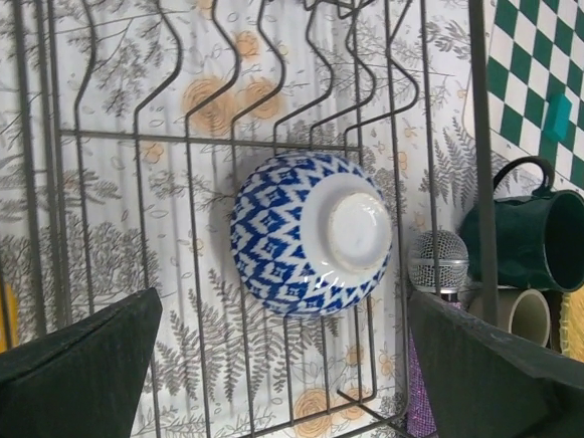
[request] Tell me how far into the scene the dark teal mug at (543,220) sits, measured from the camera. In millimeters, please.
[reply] The dark teal mug at (543,220) sits about 350 mm away.
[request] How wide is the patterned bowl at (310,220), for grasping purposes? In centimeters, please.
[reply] Close to 9.8 cm.
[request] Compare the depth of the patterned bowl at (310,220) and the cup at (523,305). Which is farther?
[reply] The cup, by depth.
